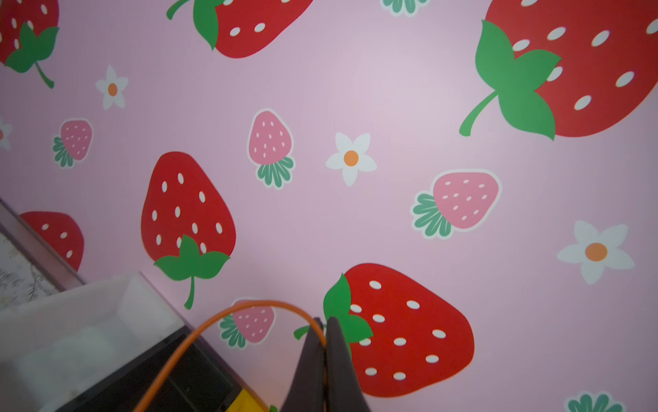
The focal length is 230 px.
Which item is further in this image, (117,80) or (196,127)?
(117,80)

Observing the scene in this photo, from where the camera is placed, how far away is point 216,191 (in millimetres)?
341

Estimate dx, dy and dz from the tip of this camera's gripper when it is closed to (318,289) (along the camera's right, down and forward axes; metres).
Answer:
(-0.008, 0.064, 0.223)

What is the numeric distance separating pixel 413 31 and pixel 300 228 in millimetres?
261

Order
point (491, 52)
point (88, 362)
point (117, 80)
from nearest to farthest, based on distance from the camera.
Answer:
1. point (491, 52)
2. point (88, 362)
3. point (117, 80)

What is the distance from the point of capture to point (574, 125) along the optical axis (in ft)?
0.779

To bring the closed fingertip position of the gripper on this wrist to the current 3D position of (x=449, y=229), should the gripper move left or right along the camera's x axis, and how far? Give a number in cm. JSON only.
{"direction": "right", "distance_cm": 14.9}

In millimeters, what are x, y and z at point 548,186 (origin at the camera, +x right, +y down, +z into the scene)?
(240, -14, 247)

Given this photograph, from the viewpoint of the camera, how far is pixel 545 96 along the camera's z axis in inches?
9.50

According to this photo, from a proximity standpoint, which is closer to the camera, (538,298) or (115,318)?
(538,298)

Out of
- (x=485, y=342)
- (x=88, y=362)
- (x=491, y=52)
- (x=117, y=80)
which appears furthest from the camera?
(x=117, y=80)

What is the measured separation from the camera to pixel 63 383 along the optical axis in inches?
11.22

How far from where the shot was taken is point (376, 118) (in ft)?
0.926

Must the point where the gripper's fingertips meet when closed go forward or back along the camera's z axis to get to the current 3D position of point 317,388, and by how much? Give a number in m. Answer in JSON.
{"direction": "back", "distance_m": 0.032}

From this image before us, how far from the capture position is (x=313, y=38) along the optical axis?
0.291 m

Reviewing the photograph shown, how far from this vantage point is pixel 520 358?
0.879 feet

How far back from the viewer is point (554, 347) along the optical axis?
0.259 metres

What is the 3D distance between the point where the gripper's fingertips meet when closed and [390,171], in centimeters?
22.2

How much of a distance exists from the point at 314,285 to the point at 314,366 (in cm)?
25.8

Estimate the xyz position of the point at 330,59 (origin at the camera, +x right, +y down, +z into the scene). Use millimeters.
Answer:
(7, -165, 288)

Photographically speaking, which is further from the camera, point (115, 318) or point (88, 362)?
point (115, 318)

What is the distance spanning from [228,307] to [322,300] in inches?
5.90

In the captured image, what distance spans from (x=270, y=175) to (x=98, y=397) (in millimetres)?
285

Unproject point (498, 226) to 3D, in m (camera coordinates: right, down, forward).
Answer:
(0.197, 0.027, 0.262)

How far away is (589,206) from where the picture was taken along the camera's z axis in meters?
0.240

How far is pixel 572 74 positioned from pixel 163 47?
20.00 inches

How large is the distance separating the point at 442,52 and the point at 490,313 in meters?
0.288
